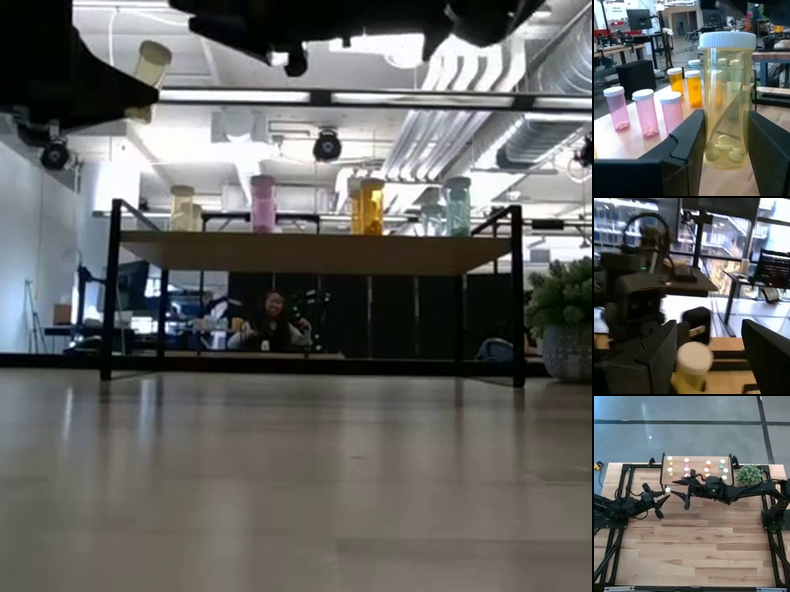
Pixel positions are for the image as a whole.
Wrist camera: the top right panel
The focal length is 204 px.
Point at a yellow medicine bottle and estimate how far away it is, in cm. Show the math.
Location: (727, 89)
Edges: (720, 167), (727, 31)
Span in the image = √((727 − 720)² + (167 − 31)²) = 136 px
Real span ≈ 6.3 cm
Depth = focal length × real span / span in the image = 204 × 6.3 / 136 = 9.5 cm
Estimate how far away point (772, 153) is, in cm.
7.1
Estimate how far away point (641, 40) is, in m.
4.041
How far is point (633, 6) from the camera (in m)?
4.932
